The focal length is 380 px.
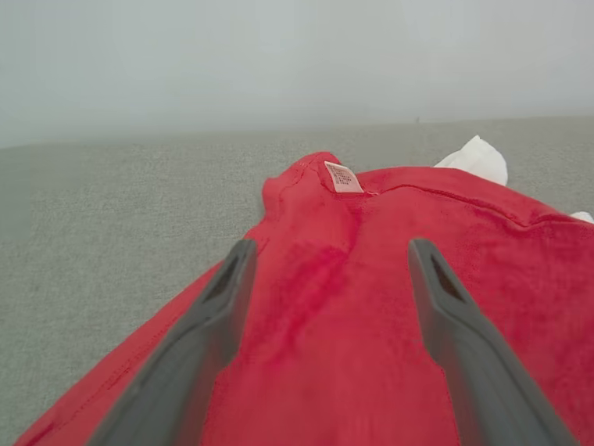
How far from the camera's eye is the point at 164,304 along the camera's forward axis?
0.840 ft

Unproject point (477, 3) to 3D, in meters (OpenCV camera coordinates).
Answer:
(0.236, -0.288, 0.469)

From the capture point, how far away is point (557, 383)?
189 mm

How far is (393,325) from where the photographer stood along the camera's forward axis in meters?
0.23

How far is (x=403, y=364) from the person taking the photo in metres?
0.22

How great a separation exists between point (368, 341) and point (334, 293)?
0.120 feet

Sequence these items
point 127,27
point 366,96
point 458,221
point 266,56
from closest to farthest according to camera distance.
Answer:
point 458,221 < point 127,27 < point 266,56 < point 366,96

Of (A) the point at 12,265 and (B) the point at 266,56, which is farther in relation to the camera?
(B) the point at 266,56

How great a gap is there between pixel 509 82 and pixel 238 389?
592 mm

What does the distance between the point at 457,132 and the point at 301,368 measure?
1.062 feet

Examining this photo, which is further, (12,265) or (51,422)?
(12,265)

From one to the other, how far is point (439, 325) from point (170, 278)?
0.731 ft

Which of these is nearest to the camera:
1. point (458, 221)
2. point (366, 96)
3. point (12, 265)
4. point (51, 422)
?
point (51, 422)

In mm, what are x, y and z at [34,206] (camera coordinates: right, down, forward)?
(-216, -13, 329)

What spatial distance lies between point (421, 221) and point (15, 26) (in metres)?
0.49

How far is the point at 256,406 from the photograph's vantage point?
21.1cm

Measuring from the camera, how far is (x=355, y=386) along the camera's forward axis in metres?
0.22

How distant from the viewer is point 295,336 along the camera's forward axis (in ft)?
0.77

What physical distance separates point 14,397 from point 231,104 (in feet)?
1.37

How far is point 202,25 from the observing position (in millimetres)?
458

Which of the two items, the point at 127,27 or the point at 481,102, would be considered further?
the point at 481,102

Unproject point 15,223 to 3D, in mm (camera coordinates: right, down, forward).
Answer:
(-222, 0, 315)

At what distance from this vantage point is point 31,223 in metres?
0.32
